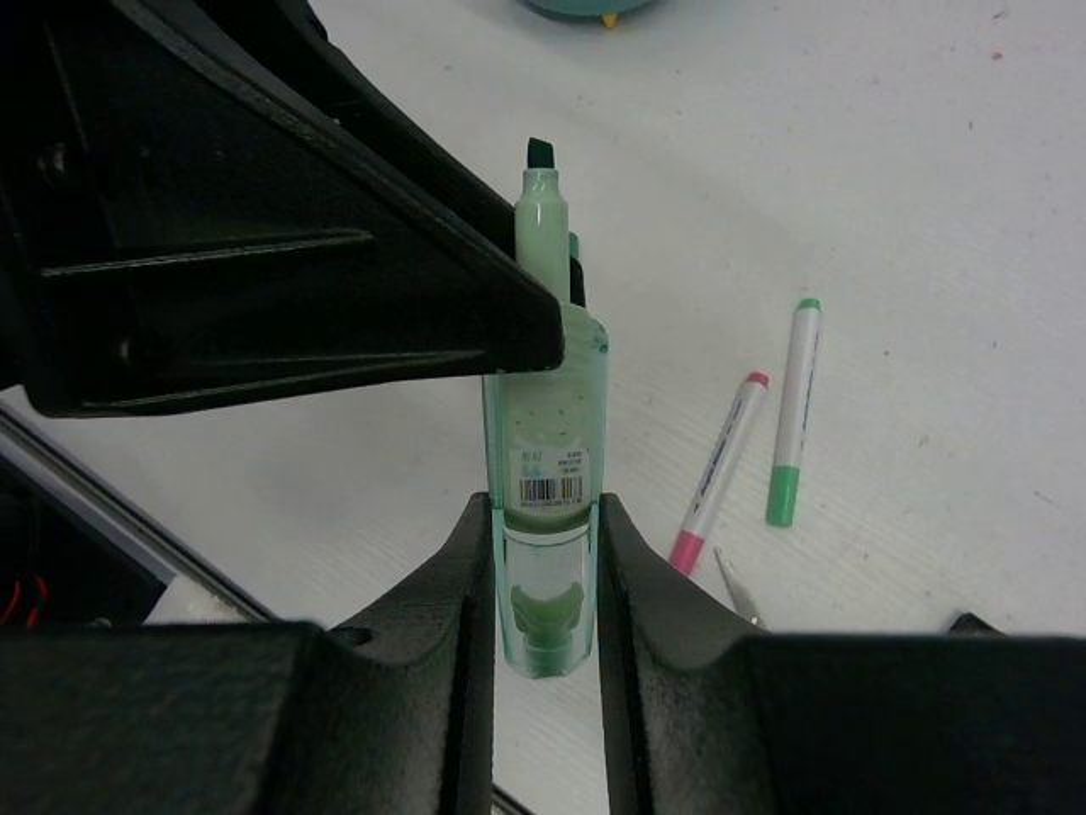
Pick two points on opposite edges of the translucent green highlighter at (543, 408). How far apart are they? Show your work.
Physical size ≈ 2.5 cm
Endpoints: (483, 407), (604, 410)
Apparent size = √((604 − 483)² + (410 − 407)²) = 121 px
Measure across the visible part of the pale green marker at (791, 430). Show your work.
Physical size ≈ 12.3 cm
Endpoints: (779, 526), (809, 298)
Apparent size = √((809 − 779)² + (526 − 298)²) = 230 px
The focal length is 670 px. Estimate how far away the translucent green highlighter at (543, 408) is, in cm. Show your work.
Distance from the camera = focal length × physical size / apparent size = 670 × 2.5 / 121 = 13.8 cm
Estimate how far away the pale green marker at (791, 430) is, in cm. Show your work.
Distance from the camera = focal length × physical size / apparent size = 670 × 12.3 / 230 = 35.8 cm
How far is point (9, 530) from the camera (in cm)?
35.3
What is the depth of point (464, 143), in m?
0.405
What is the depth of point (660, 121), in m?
0.396
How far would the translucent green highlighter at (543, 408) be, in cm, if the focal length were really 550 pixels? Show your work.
Distance from the camera = focal length × physical size / apparent size = 550 × 2.5 / 121 = 11.4 cm
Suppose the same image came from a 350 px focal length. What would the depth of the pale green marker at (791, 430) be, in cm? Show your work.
Distance from the camera = focal length × physical size / apparent size = 350 × 12.3 / 230 = 18.7 cm
